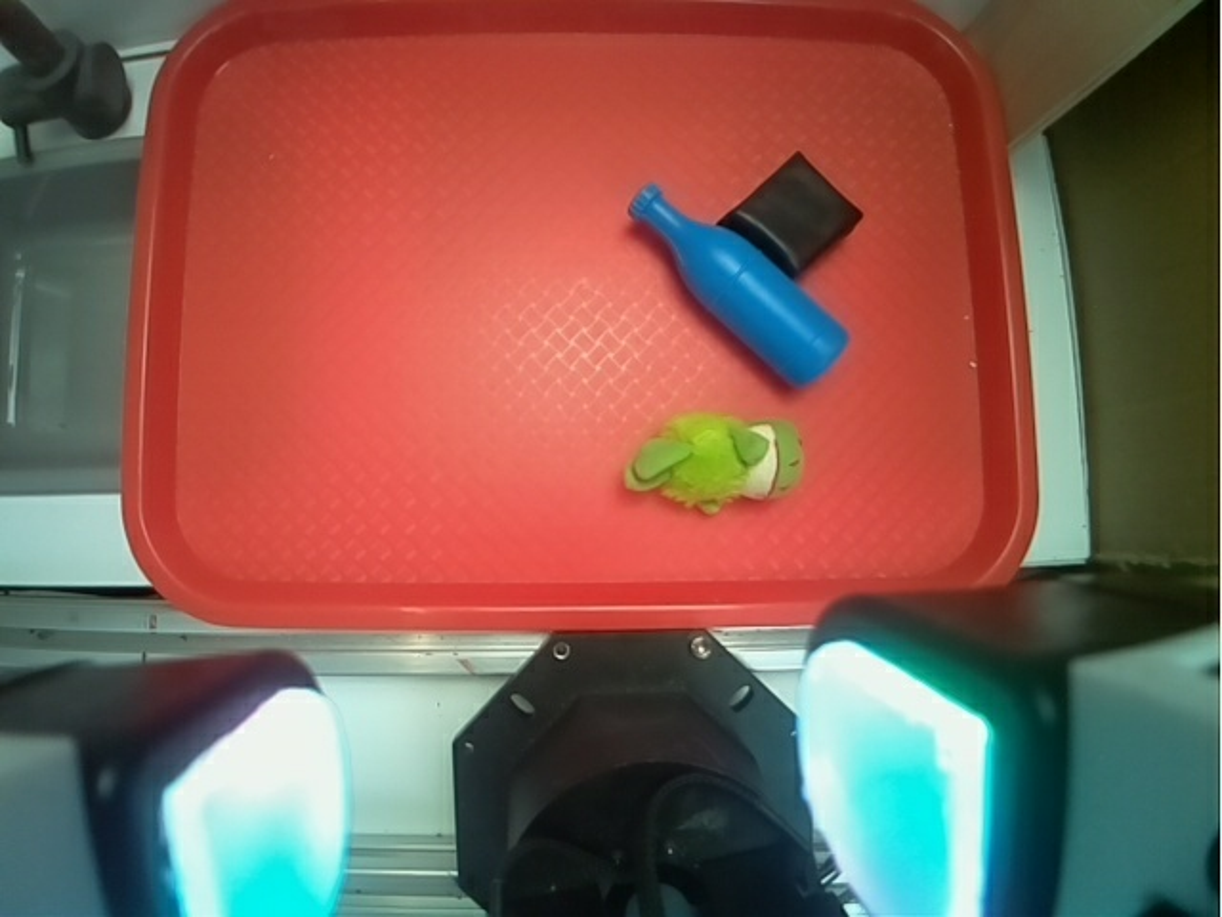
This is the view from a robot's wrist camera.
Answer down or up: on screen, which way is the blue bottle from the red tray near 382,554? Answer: up
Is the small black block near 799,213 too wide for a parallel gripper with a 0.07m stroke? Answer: nope
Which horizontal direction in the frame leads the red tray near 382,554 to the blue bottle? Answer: right
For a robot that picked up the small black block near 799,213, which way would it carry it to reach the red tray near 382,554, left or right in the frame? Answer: left
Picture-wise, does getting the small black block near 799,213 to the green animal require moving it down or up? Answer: down
